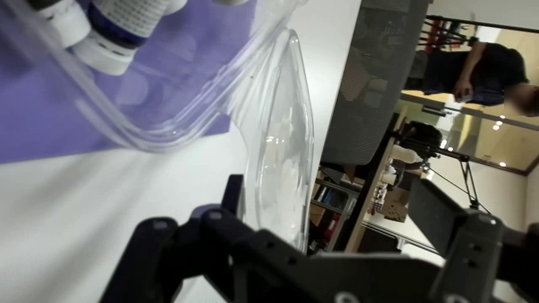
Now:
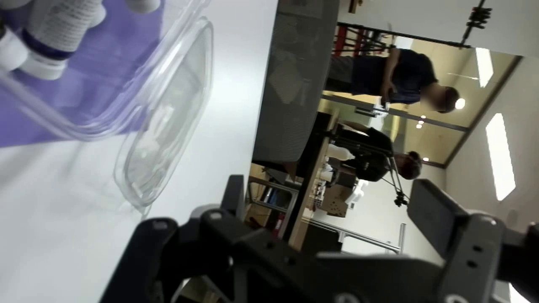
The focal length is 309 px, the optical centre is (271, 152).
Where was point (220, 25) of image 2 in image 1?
[304, 19]
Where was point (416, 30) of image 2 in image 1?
[502, 20]
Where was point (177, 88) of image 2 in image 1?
[258, 89]
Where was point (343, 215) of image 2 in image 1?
[402, 220]
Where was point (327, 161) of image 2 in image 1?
[391, 163]
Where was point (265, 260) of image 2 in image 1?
on the gripper
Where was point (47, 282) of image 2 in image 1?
hidden
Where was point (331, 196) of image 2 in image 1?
[389, 199]
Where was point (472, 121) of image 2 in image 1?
out of view
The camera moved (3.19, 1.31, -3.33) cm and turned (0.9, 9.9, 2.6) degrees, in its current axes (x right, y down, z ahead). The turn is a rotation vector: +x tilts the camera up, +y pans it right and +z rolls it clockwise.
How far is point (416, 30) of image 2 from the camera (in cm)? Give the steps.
In image 1: (502, 20)
Lens distortion: small
Without the rotation = (502, 20) rotated by (-0.9, -9.9, -2.6) degrees = (421, 31)
Disparity in x = 421 - 416 = 5 px, too small to triangulate
Depth: about 276.6 cm
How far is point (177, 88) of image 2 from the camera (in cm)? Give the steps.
In image 1: (258, 89)
Lens distortion: small
Without the rotation = (258, 89) rotated by (-0.9, -9.9, -2.6) degrees = (201, 95)
Disparity in x = 201 - 177 = 24 px
Pixels from centre = 201 - 271 = -70 px
Depth = (focal length * move right - pixels from centre * move ahead) / disparity = (309 * 3.19 - (-70) * (-3.33)) / 24 = (985.71 - 233.1) / 24 = 752.61 / 24 = 31.4 cm
